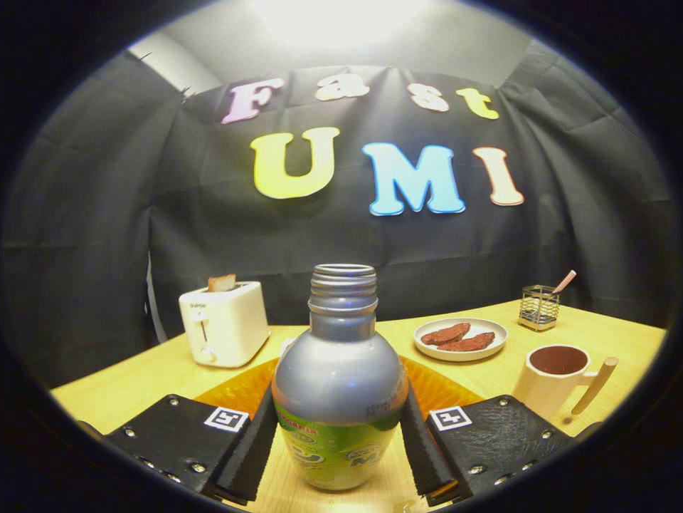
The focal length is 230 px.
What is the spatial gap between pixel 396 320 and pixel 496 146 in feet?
2.947

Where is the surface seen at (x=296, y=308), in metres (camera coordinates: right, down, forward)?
(-0.139, 0.181, 0.691)

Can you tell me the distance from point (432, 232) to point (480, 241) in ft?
0.598

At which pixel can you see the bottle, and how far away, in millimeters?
(338, 399), 74 millimeters

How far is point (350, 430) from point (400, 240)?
0.659 metres

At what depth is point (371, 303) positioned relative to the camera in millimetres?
95

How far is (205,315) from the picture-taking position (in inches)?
13.40

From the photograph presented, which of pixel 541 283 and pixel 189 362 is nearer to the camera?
pixel 189 362

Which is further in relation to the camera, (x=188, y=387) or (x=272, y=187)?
(x=272, y=187)

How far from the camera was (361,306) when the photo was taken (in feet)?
0.299

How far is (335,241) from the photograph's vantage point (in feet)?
2.286

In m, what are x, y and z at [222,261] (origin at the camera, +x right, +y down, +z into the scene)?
(-0.395, 0.017, 0.704)

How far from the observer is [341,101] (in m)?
0.737

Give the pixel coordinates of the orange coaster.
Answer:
[242, 390]

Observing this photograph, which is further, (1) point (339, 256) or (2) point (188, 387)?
(1) point (339, 256)

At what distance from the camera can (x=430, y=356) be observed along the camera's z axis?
35.3cm

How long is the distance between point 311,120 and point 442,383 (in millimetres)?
934

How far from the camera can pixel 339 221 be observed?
2.295ft

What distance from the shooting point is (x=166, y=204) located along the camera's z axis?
0.720m
